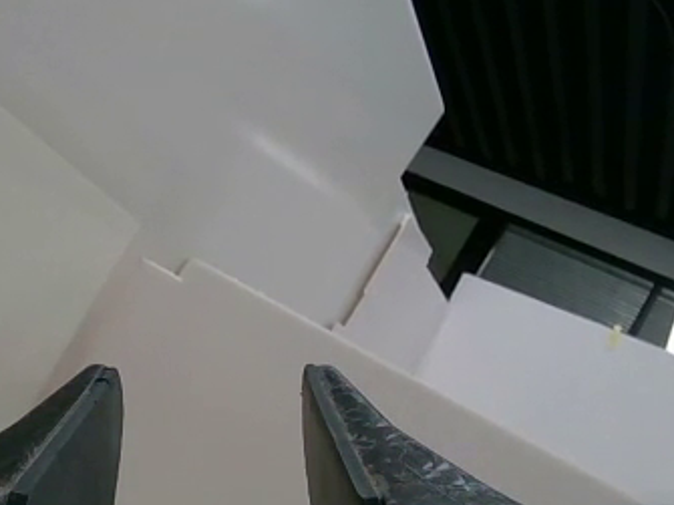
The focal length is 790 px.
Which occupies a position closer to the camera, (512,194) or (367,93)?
(367,93)

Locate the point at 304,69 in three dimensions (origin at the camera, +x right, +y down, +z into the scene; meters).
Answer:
(-0.055, -0.290, 1.273)

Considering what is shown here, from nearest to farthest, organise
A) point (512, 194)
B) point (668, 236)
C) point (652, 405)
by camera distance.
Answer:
point (652, 405) < point (668, 236) < point (512, 194)

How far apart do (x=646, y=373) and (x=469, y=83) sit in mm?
2037

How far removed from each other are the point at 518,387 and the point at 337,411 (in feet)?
7.289

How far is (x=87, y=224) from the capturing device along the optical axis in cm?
97.8

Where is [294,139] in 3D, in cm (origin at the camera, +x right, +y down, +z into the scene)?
(-7.4, -18.7, 133.0)

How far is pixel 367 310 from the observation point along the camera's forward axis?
6.272ft

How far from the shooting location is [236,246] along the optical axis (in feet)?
4.309

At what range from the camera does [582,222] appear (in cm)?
434.6

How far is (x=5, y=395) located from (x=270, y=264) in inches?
23.21

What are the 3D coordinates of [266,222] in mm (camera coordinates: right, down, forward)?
(-125, -51, 1363)

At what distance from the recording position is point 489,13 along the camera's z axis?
330.9cm

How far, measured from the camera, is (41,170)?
0.879 meters

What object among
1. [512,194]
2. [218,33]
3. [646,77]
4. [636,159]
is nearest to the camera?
[218,33]

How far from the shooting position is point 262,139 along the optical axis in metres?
1.251

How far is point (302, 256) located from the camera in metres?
1.541

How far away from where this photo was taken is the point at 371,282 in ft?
6.125

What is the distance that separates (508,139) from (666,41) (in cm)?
121.3

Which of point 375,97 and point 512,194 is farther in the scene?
point 512,194

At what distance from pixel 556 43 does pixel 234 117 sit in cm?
242.7

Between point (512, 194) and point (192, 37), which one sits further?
point (512, 194)

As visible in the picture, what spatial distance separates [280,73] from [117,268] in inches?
15.44
